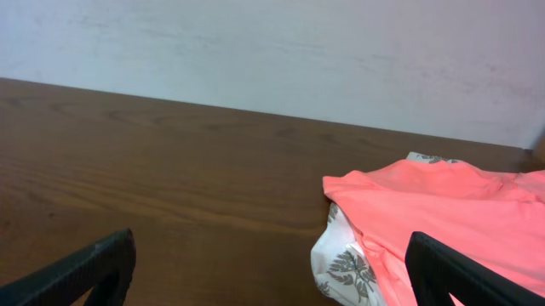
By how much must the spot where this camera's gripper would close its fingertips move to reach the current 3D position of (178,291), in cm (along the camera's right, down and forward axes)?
(-8.3, 9.2, 15.4)

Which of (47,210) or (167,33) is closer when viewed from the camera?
(47,210)

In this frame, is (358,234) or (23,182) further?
(23,182)

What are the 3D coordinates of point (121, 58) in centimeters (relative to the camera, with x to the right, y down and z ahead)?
(-31.2, -19.7, 57.6)

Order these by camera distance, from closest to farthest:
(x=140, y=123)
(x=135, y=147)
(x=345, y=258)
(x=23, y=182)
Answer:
(x=345, y=258) → (x=23, y=182) → (x=135, y=147) → (x=140, y=123)

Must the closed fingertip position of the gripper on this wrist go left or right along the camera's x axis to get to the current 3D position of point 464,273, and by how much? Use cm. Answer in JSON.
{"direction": "right", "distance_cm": 4.9}

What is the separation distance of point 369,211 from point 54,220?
1.162 ft

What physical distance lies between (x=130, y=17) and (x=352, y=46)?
0.44 meters

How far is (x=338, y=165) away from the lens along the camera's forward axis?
46.3cm

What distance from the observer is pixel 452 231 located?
30.6 centimetres

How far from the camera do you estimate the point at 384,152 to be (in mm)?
519

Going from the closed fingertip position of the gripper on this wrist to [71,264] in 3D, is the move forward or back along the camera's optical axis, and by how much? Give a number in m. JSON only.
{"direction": "back", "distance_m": 0.026}

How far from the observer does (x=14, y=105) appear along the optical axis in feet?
1.69

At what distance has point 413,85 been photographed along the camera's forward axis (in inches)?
22.03

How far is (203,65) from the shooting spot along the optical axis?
0.57 m

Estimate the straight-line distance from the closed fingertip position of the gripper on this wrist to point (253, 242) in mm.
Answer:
221

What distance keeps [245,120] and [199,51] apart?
0.548ft

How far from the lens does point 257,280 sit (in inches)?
10.47

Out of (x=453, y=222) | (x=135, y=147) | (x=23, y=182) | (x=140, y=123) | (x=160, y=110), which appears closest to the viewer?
(x=453, y=222)

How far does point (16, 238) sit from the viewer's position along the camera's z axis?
276 mm

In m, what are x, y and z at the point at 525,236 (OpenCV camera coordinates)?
(0.285, 0.095, 0.305)

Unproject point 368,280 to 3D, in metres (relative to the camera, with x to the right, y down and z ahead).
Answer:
(0.092, 0.120, 0.257)

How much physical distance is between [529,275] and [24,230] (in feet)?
1.65

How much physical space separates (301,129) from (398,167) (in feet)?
0.68

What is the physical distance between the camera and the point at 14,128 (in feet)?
1.47

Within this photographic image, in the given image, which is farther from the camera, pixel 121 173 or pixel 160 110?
pixel 160 110

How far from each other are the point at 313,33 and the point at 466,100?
34.6cm
